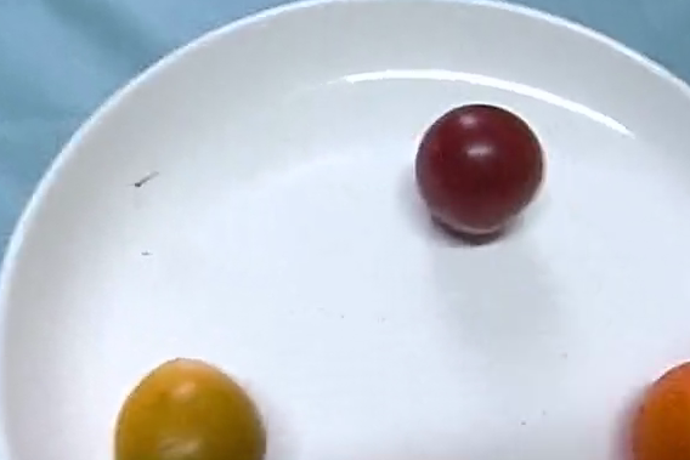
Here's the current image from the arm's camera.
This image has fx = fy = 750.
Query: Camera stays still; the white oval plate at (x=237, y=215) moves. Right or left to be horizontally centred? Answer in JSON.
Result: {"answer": "right"}
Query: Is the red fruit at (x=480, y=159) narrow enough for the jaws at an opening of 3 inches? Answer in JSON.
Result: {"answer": true}
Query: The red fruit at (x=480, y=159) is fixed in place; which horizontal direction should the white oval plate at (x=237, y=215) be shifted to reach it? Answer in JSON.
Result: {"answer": "right"}
